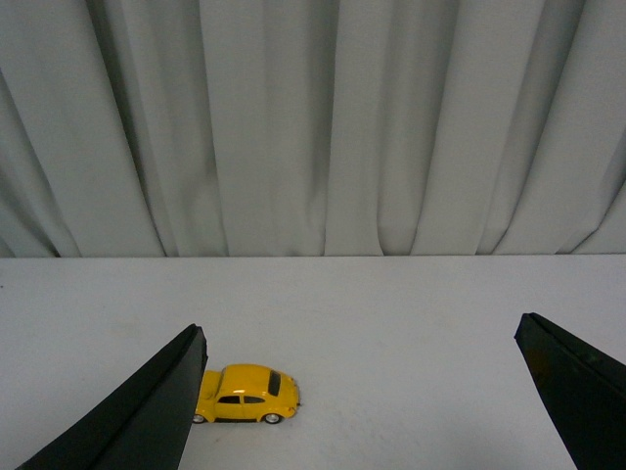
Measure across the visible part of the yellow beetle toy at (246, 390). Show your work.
True size ≈ 4.7 cm
Endpoints: (246, 364), (246, 420)
Size in the image = 420 − 364 = 56 px
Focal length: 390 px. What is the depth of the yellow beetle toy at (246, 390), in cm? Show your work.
Distance from the camera = focal length × true size / size in the image = 390 × 4.7 / 56 = 32.7 cm
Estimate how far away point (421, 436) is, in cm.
33.3
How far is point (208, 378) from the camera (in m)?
0.360
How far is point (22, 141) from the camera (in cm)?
46.1
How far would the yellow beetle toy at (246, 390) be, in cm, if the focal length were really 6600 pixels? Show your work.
Distance from the camera = focal length × true size / size in the image = 6600 × 4.7 / 56 = 553.9 cm
